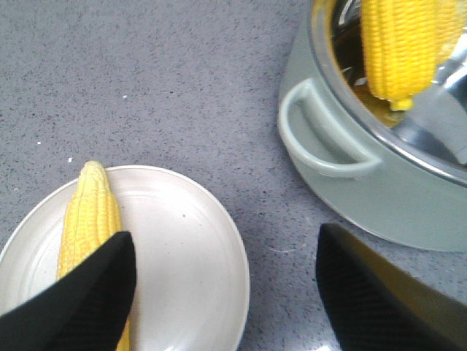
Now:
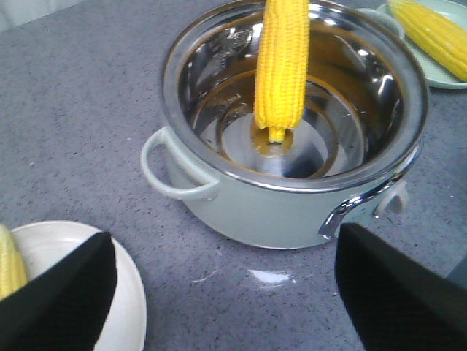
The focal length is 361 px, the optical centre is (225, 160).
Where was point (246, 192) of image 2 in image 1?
[416, 180]
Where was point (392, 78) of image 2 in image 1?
out of view
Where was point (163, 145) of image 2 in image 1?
[302, 102]
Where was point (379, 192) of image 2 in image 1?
out of view
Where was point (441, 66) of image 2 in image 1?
out of view
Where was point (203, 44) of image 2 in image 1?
out of view
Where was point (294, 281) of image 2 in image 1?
hidden
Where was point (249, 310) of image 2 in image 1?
hidden
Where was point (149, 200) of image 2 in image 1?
[250, 159]
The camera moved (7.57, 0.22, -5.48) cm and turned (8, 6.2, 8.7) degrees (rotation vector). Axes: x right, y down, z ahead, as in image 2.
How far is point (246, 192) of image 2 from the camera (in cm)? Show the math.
In image 1: (416, 180)
Lens distortion: small
With the camera's turn undone = (416, 180) rotated by (-8, -6.2, -8.7) degrees = (375, 203)
Parallax in x = 375 - 246 = 129 px
Pixels from centre = 375 - 225 = 150 px
Depth = (focal length * move right - pixels from centre * move ahead) / parallax = (361 * 7.57 - 150 * (-5.48)) / 129 = (2732.77 - (-822)) / 129 = 3554.77 / 129 = 27.6 cm
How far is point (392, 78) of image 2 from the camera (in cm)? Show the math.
In image 1: out of view, so can't triangulate
Depth by eye ~ 34.7 cm
